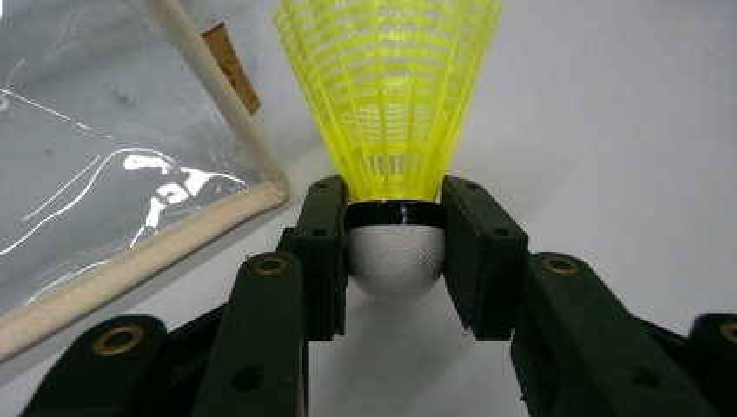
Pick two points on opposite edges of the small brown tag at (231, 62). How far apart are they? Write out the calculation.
Physical size ≈ 3.0 cm
Opposite edges: (212, 30), (258, 108)
Apparent size = √((258 − 212)² + (108 − 30)²) = 91 px
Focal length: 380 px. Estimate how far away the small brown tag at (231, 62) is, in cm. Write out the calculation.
Distance = focal length × physical size ÷ apparent size = 380 × 3.0 ÷ 91 = 12.5 cm
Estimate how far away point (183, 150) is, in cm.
15.6
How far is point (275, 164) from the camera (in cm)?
13.5
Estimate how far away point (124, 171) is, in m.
0.15
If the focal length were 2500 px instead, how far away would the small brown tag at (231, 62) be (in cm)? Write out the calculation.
Distance = focal length × physical size ÷ apparent size = 2500 × 3.0 ÷ 91 = 82.4 cm
